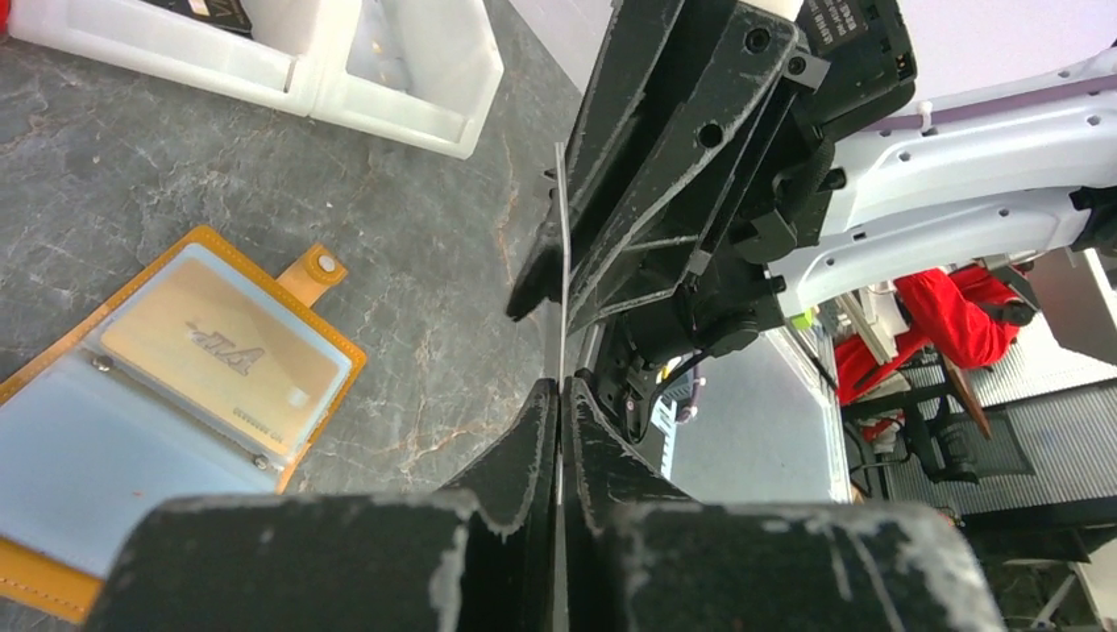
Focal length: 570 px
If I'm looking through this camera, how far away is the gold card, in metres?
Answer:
That's 0.246 metres.
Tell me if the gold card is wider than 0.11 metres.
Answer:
no
